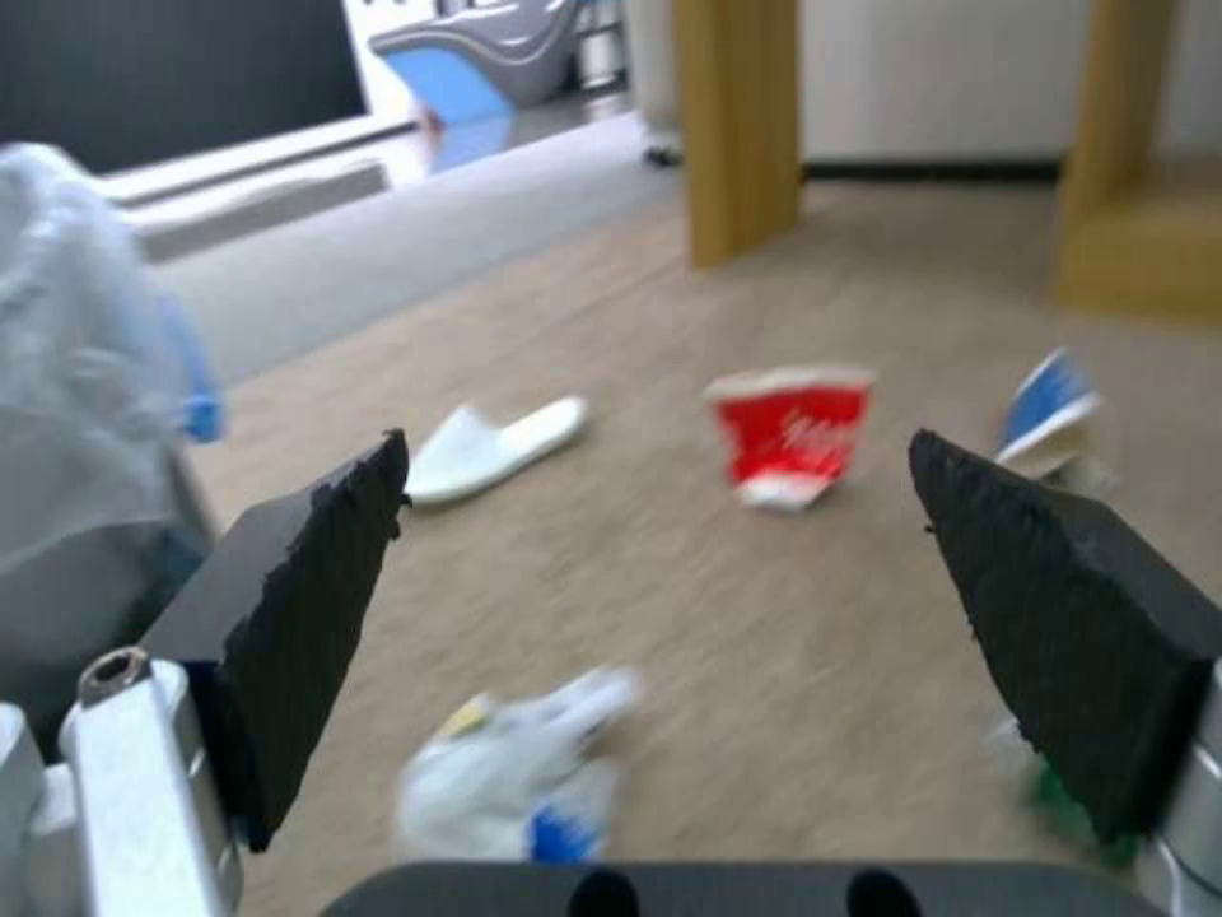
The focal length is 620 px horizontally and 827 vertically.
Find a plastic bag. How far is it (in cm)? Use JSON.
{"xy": [503, 787], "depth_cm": 41.0}
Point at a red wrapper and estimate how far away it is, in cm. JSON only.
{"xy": [791, 418], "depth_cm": 63.9}
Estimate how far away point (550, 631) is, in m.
0.58
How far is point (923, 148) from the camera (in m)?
1.52
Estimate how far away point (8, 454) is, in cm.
32.8
